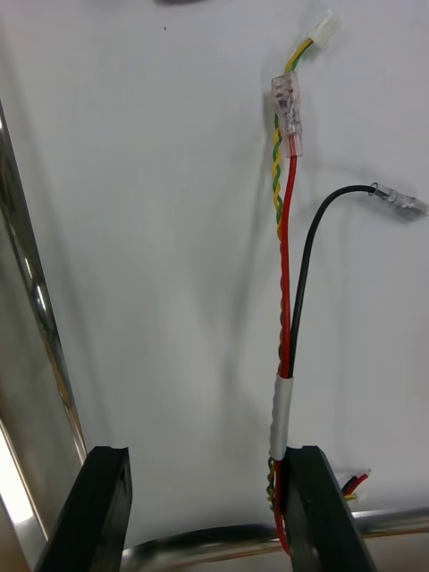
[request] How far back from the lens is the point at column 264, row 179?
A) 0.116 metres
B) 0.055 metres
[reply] A
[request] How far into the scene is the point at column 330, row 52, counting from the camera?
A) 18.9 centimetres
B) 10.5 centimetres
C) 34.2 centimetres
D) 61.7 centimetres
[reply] B
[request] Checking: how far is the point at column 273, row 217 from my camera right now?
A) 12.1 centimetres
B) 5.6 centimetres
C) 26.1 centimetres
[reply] A
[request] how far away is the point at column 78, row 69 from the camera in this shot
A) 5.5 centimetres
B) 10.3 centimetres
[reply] B
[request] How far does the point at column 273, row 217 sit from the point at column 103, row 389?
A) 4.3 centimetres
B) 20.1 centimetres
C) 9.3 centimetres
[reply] C
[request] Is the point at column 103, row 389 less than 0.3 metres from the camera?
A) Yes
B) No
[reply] A
